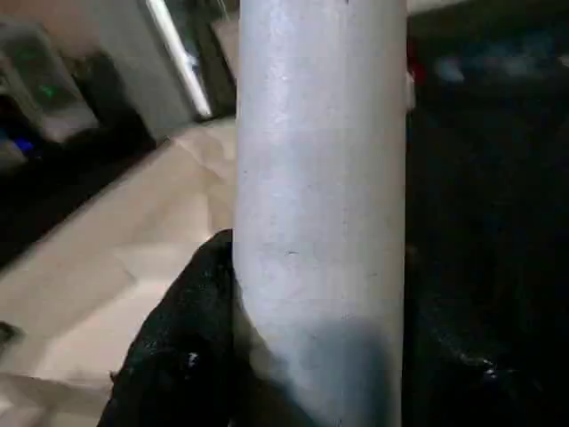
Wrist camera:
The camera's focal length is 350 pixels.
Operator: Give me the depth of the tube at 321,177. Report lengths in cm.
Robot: 7.4 cm
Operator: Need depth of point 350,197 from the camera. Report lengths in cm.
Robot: 7.5 cm
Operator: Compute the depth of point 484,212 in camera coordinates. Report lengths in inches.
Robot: 8.9 in
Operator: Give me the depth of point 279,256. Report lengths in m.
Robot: 0.077 m
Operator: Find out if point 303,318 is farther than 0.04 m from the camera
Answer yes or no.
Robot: yes
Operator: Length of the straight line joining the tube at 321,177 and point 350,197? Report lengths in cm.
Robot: 0.8 cm
